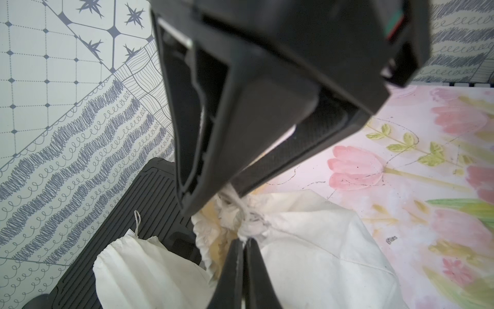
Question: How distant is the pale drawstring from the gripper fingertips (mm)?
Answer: 396 mm.

